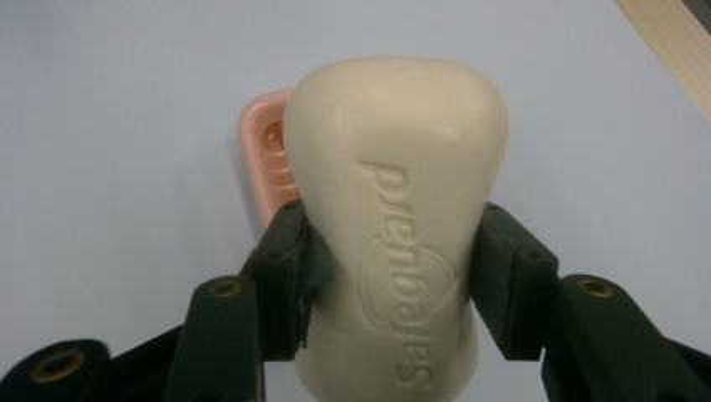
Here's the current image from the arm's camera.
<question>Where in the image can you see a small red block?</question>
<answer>not in the image</answer>
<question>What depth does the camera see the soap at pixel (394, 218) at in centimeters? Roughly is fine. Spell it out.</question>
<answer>eight centimetres</answer>
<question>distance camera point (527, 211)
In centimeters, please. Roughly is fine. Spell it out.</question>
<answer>twenty-one centimetres</answer>
